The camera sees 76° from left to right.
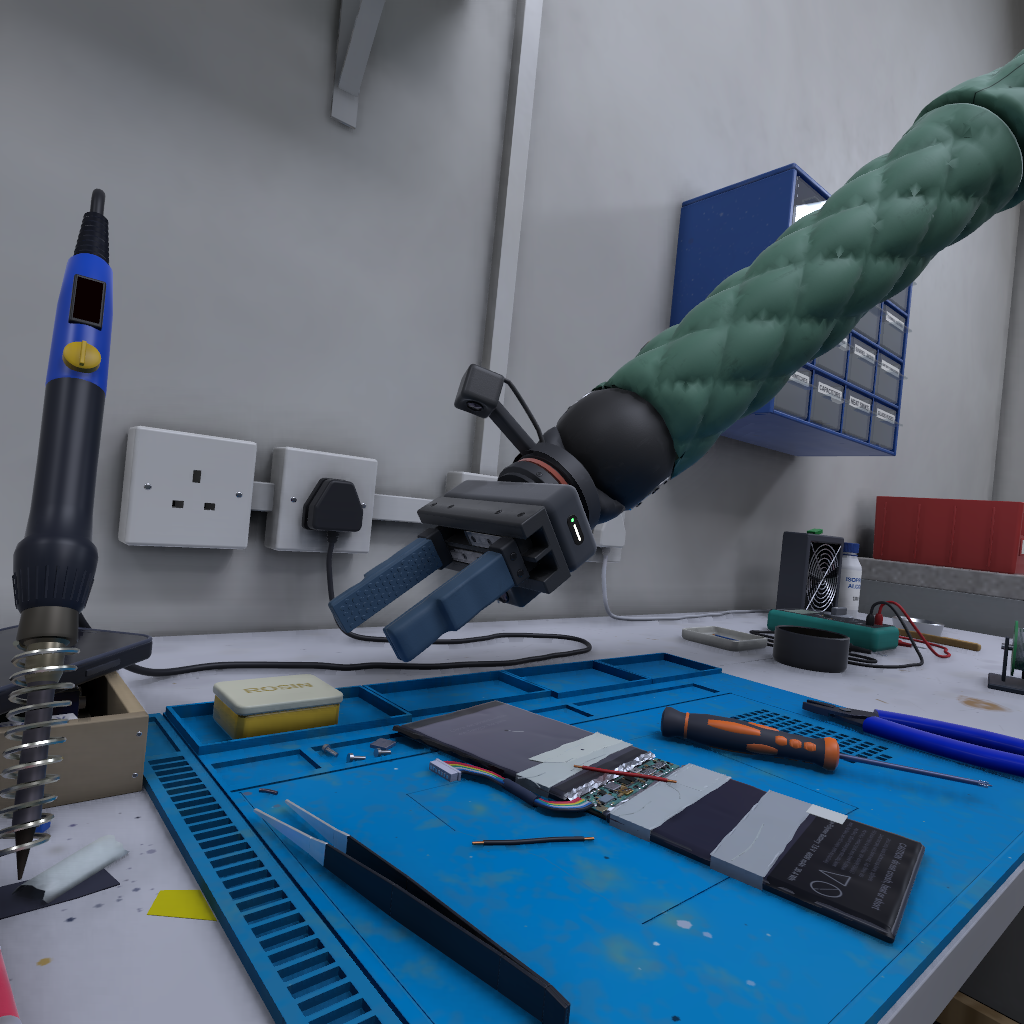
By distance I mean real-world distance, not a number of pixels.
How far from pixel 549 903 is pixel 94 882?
5.37 inches

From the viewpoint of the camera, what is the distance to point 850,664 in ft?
2.197

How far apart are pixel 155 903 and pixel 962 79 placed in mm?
2158

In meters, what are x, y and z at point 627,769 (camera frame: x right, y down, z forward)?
(0.054, 0.122, 0.306)

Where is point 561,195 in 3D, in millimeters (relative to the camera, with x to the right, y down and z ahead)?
(57, -366, 750)

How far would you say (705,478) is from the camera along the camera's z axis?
0.974 meters

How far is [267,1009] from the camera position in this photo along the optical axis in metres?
0.153

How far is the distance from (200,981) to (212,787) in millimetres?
102

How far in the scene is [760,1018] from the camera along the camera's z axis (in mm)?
160

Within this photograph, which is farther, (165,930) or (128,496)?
(128,496)

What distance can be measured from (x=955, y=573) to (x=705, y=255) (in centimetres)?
73.7

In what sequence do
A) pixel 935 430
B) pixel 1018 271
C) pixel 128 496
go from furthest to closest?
pixel 1018 271 > pixel 935 430 > pixel 128 496

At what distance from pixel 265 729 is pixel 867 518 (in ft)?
4.500

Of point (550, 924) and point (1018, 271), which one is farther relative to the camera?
point (1018, 271)

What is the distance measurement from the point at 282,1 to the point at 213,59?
3.43 inches

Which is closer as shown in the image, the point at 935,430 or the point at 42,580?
the point at 42,580

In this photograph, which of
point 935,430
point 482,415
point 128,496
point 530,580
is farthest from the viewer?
point 935,430

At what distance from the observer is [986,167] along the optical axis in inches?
17.17

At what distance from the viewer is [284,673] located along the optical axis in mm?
435

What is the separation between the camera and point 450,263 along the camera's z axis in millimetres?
659

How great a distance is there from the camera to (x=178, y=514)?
0.483 meters

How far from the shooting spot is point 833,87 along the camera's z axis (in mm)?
1154

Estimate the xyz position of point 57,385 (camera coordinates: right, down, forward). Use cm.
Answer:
(-15.2, -4.2, 21.8)
